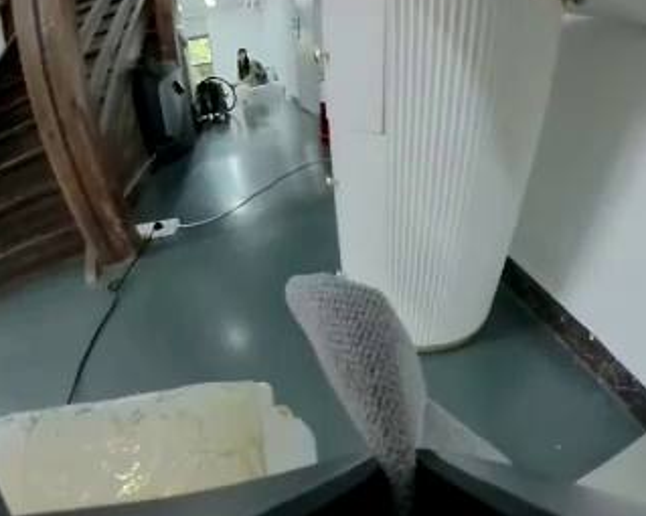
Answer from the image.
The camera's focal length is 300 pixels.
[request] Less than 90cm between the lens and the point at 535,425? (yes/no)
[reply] Yes
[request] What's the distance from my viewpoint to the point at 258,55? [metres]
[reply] It's 4.707m away.
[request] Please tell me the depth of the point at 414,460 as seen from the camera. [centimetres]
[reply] Roughly 8.2cm.
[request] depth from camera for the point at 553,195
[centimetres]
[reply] The depth is 60.7cm.
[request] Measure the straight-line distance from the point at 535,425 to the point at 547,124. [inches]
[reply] It's about 27.6in.
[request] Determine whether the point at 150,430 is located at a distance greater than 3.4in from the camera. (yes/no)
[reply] Yes
